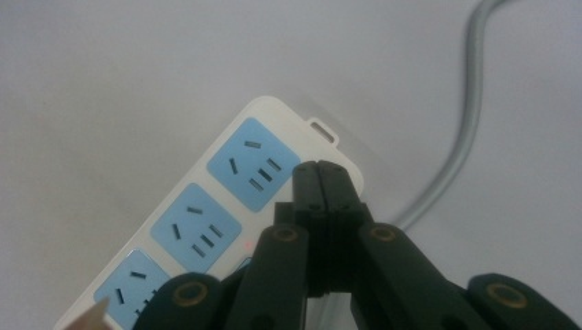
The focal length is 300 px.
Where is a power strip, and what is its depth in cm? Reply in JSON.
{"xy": [196, 237], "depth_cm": 14.2}
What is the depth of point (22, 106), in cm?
18.0
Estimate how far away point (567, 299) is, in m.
0.160
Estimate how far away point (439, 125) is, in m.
0.166
